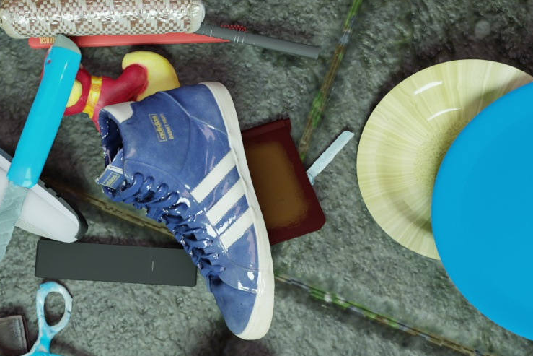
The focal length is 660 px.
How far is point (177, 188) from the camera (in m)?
0.520
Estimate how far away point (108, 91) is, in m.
0.584
